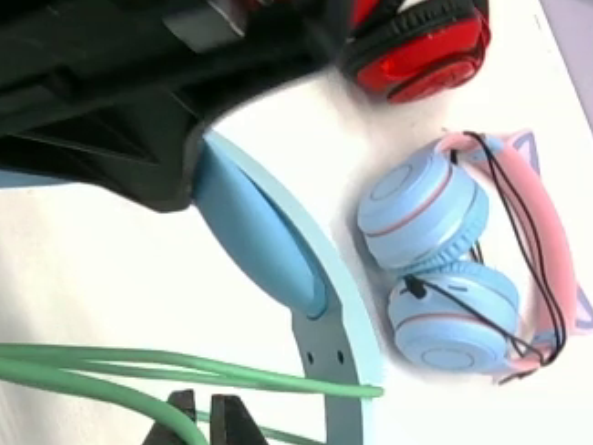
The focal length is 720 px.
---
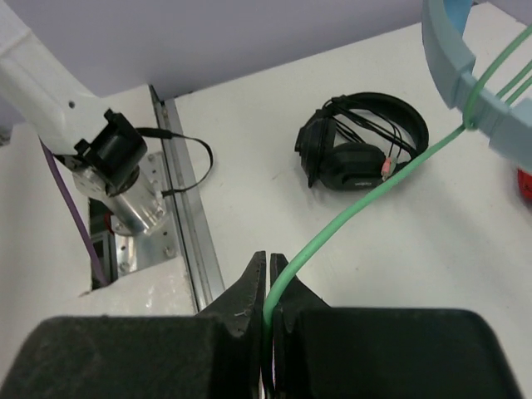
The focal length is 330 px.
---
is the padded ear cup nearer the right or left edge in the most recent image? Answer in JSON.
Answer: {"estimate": "right"}
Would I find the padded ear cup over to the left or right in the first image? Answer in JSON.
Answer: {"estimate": "right"}
